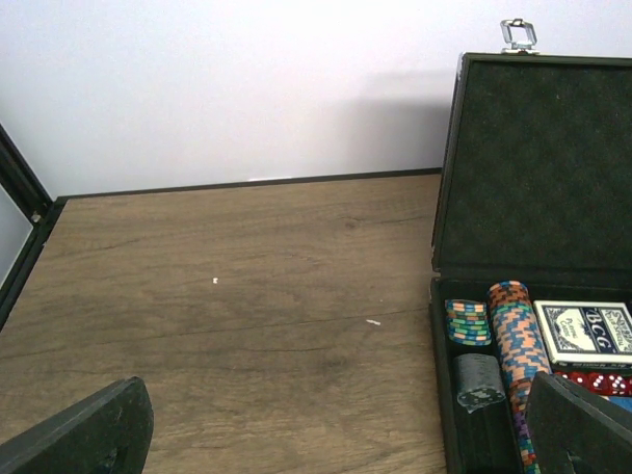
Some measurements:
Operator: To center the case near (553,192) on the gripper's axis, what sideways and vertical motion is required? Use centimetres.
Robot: You'd move 20.4 cm right and 3.7 cm down.
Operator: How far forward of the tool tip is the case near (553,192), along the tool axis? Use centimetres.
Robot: That'd be 29.8 cm.
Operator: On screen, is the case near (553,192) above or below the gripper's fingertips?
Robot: In the picture, the case near (553,192) is above the gripper's fingertips.
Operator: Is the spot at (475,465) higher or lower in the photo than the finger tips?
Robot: In the photo, the spot at (475,465) appears lower than the finger tips.
